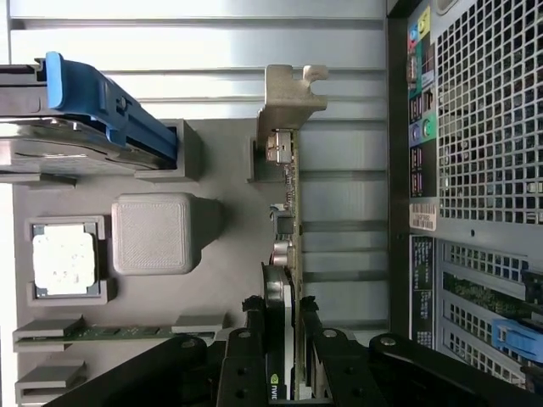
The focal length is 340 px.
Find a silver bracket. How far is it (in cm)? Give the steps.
Location: (291, 102)
Edge pixels: (264, 106), (326, 108)
Size in pixels = √((326 - 264)² + (108 - 106)²) = 62 px
True size ≈ 2.3 cm
Distance = focal length · true size / size in pixels = 340 · 2.3 / 62 = 12.6 cm
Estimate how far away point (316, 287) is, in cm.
26.5
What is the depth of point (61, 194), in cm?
25.1
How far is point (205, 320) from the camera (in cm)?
24.4
